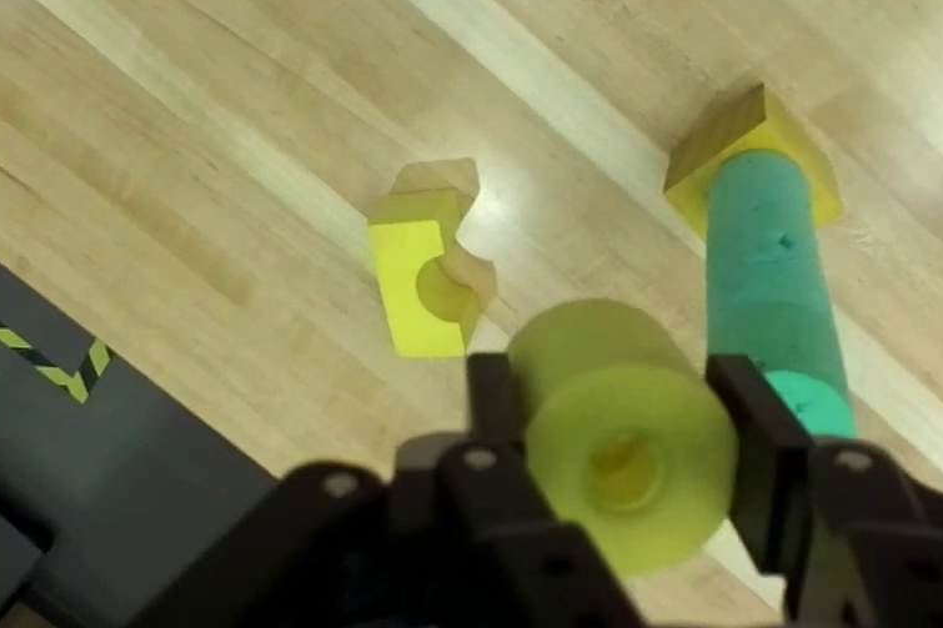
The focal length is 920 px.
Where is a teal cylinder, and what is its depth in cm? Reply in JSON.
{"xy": [773, 326], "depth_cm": 25.5}
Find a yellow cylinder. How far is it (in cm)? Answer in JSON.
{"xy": [628, 422], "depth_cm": 14.4}
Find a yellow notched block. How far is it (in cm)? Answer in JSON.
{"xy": [412, 222], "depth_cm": 43.2}
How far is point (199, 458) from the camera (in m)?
2.12
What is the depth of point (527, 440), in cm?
14.4
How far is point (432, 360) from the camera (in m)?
0.52
